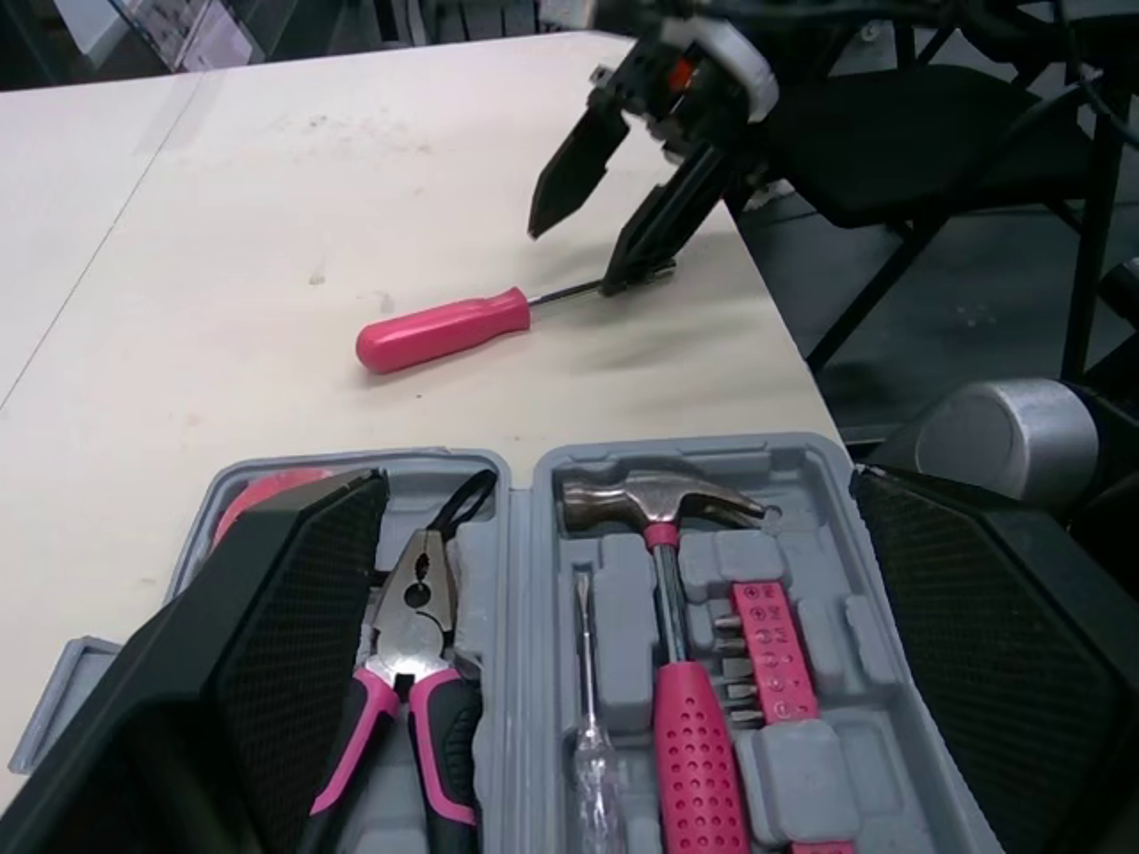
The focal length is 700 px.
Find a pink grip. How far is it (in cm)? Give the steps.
Position in the image: (388, 346)
Edge pixels: (358, 354), (527, 310)
Span in the image = √((527 − 358)² + (354 − 310)²) = 175 px
Real span ≈ 8.3 cm
Distance = focal length × real span ÷ span in the image = 700 × 8.3 ÷ 175 = 33.2 cm
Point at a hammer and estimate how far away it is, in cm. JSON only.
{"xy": [702, 808], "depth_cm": 18.6}
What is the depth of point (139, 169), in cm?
51.5
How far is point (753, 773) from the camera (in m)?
0.19
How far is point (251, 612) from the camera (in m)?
0.06
